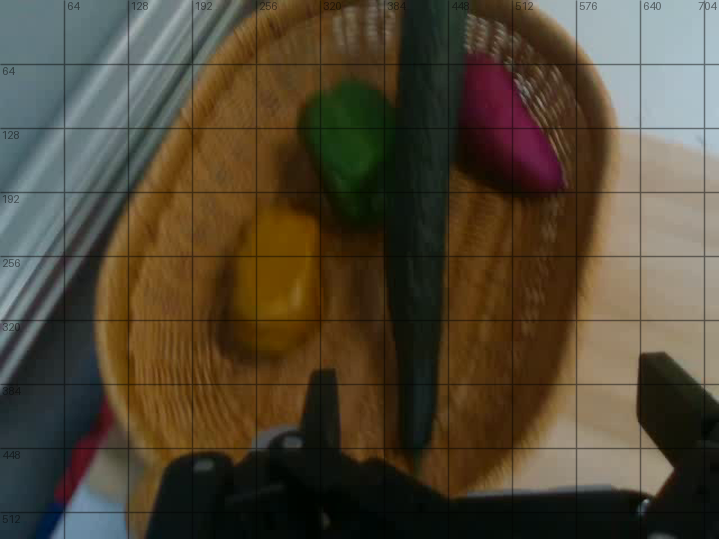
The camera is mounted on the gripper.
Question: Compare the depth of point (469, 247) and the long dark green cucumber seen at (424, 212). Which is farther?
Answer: point (469, 247)

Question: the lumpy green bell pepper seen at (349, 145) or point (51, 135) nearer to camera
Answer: lumpy green bell pepper seen at (349, 145)

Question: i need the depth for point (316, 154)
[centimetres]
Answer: 41.4

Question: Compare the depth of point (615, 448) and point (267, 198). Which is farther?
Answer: point (267, 198)

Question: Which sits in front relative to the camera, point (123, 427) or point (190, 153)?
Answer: point (123, 427)

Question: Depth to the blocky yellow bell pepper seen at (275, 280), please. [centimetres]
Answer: 38.5

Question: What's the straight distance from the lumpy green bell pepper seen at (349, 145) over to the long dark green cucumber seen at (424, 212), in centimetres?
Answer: 7.1

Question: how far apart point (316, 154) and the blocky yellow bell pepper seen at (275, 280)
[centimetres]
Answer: 8.4

